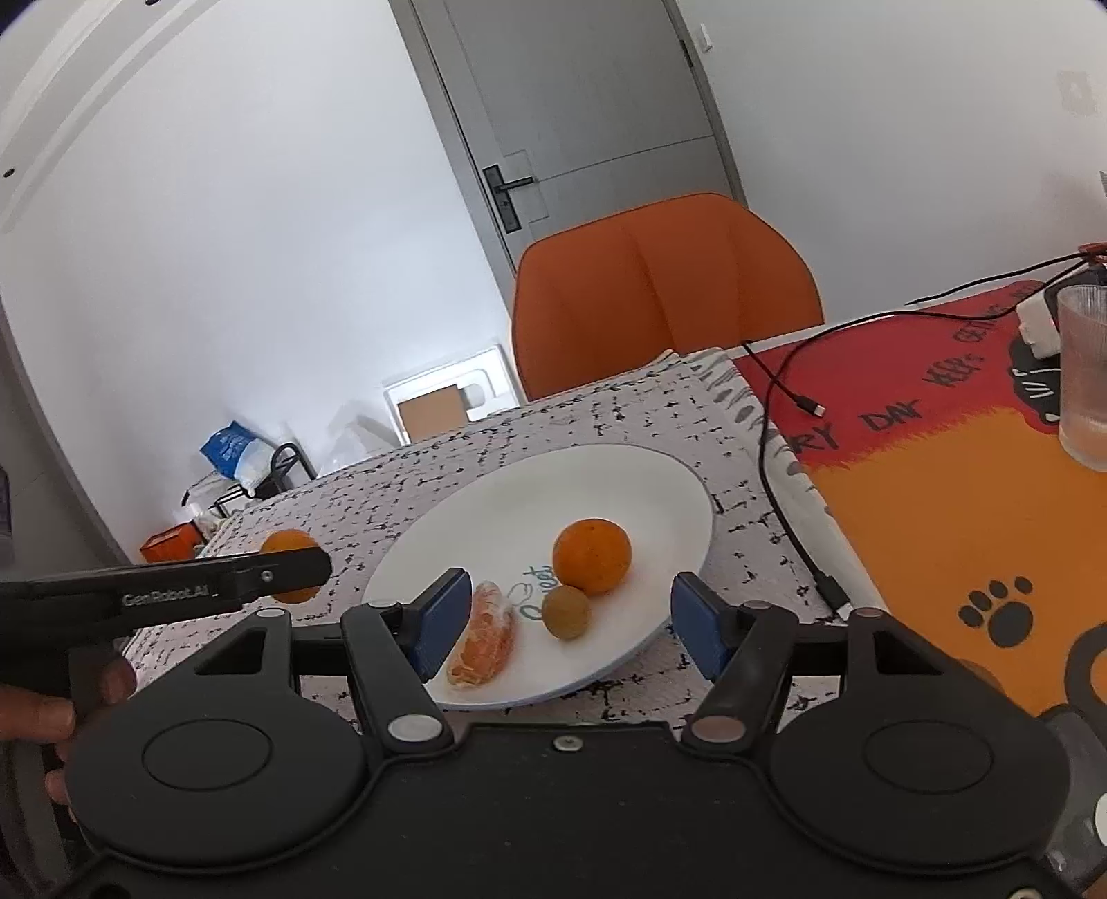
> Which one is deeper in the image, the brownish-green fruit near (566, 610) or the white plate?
the white plate
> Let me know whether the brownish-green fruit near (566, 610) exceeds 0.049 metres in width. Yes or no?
no
